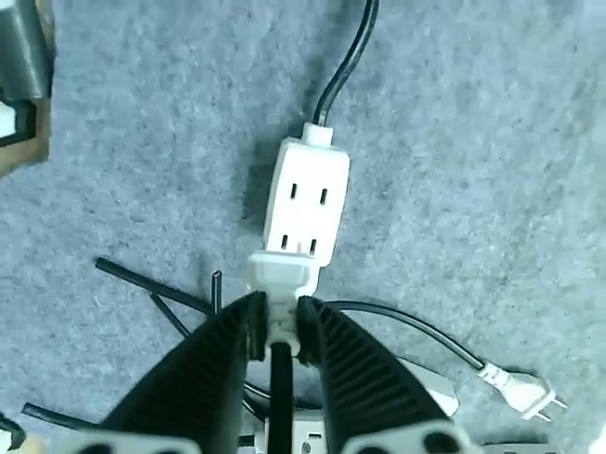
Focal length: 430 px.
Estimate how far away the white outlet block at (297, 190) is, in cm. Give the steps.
Real size ≈ 3.1 cm
Endpoints: (271, 185), (344, 201)
Apparent size = √((344 − 271)² + (201 − 185)²) = 75 px
Distance = focal length × real size ÷ apparent size = 430 × 3.1 ÷ 75 = 17.8 cm
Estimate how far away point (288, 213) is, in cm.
17.6
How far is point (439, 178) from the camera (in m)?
0.194
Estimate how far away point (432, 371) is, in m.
0.236
